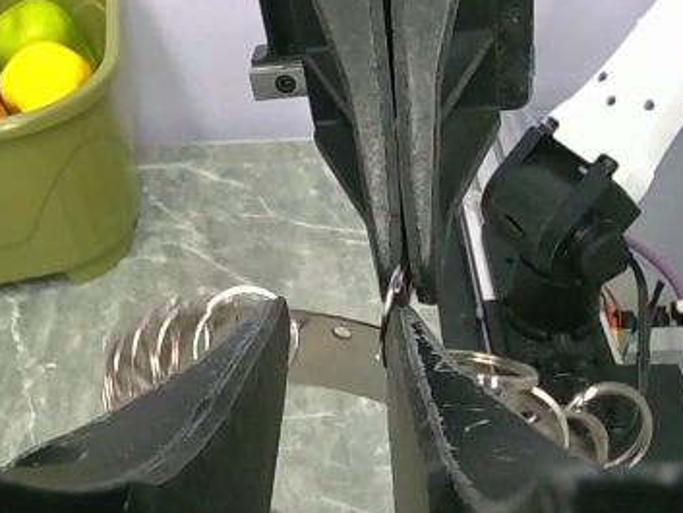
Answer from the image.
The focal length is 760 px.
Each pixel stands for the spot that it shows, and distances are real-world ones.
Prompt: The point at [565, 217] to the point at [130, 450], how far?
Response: 388 millimetres

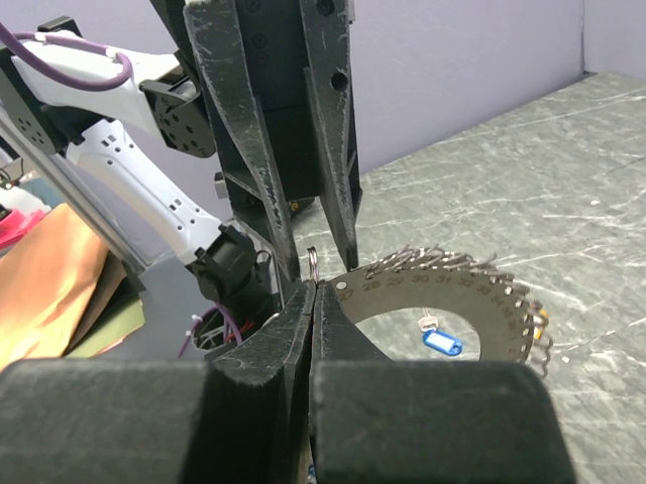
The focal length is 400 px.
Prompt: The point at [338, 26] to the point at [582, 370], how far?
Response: 399 millimetres

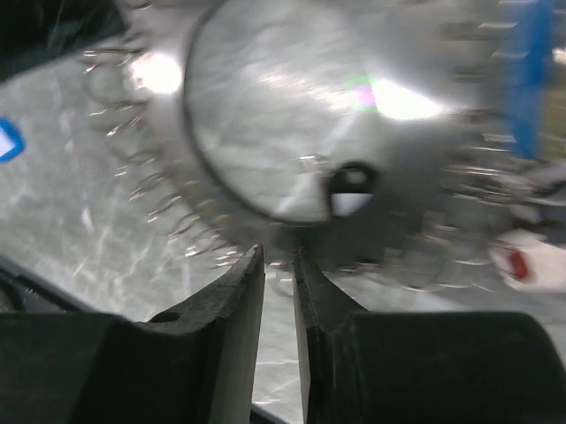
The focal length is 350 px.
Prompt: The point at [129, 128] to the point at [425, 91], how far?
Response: 135 millimetres

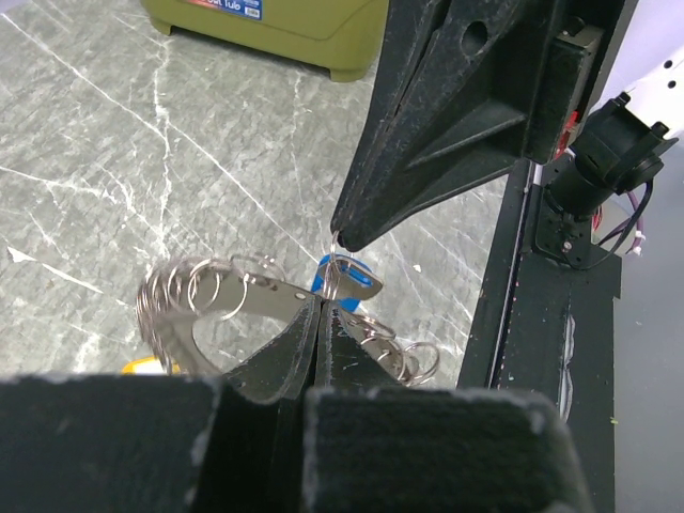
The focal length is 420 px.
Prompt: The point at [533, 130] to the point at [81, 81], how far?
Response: 556 millimetres

